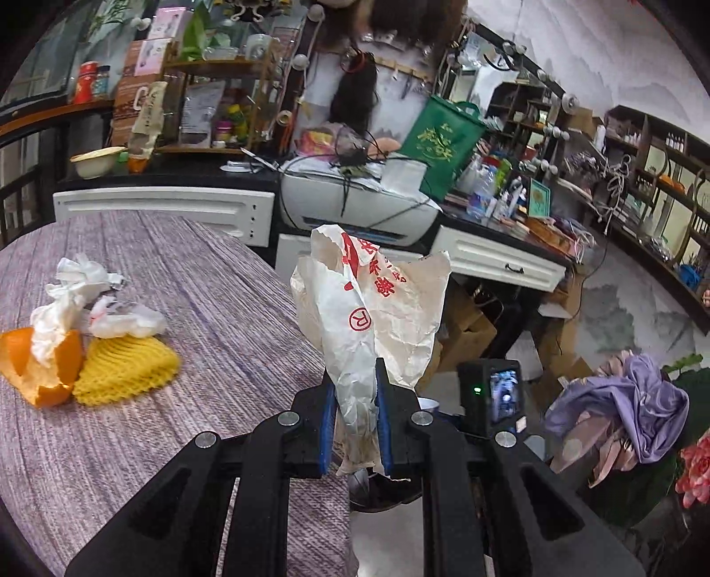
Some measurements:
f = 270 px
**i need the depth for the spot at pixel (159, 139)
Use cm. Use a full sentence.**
The estimated depth of the spot at pixel (159, 139) from the camera is 49.6 cm.

